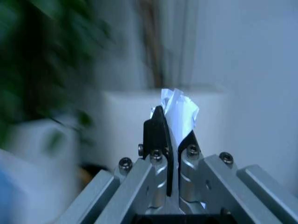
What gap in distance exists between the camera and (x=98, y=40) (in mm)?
740

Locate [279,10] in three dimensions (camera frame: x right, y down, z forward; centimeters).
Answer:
(57.0, -33.2, 64.3)

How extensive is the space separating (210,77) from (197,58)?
0.339 ft

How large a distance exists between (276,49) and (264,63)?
0.187ft

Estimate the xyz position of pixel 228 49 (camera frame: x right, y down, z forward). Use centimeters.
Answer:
(40.9, -24.0, 75.0)

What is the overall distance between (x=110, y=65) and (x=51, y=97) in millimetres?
314

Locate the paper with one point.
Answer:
(180, 112)

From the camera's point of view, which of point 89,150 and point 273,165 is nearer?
point 273,165

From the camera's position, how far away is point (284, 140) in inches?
26.37

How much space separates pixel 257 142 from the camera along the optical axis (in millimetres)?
721

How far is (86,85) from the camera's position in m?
0.810

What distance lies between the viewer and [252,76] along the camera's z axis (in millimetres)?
712

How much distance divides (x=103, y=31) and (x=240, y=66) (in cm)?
68.6

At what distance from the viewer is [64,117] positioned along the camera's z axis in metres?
0.716

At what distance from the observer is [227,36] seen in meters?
0.747

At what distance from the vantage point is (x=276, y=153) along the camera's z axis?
68.8cm

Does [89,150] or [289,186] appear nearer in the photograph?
[289,186]
